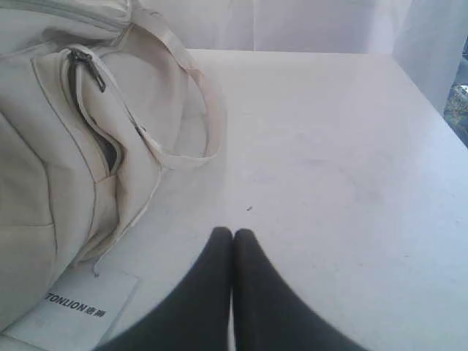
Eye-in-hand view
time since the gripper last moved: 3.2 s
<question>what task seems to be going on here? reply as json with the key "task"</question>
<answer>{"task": "handling a cloth item on a white table"}</answer>
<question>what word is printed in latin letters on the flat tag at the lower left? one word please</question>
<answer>tonlion</answer>
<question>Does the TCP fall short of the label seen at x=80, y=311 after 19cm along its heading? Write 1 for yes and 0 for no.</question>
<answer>0</answer>
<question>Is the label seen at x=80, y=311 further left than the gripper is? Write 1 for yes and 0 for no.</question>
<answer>1</answer>
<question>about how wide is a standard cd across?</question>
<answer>a standard cd is about 12 centimetres across.</answer>
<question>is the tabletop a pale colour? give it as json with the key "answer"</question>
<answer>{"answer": "yes"}</answer>
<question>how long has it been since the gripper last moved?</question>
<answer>it's been 3.2 s since the gripper last moved.</answer>
